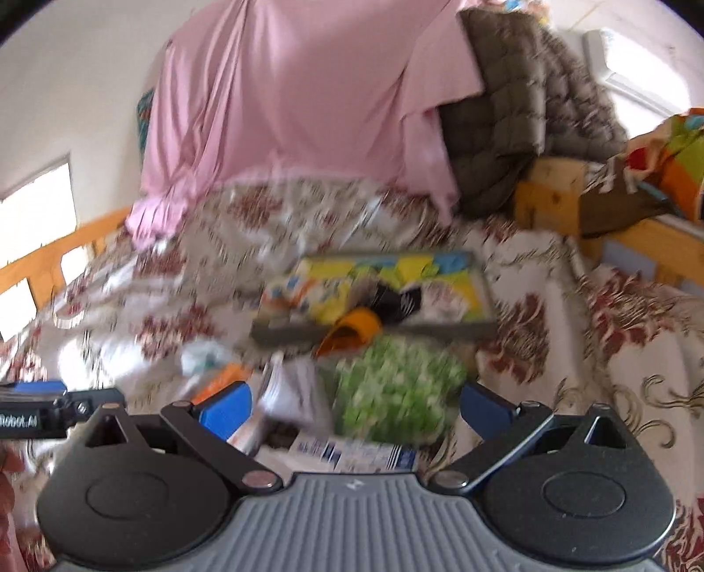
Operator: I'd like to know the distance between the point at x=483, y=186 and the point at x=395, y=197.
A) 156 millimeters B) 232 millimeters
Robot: B
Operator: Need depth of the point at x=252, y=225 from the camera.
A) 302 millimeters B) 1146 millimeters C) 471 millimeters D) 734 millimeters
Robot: D
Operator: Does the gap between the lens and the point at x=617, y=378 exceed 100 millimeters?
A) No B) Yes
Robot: B
